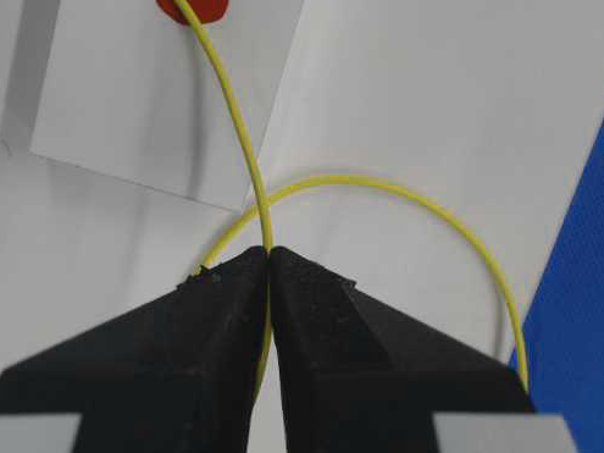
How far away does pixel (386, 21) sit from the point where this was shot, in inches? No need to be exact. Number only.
8
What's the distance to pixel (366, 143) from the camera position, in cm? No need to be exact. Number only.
21
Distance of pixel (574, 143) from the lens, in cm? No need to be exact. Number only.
22
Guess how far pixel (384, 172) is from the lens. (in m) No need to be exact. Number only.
0.21
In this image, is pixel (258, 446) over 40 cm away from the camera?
no
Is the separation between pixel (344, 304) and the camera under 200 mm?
yes
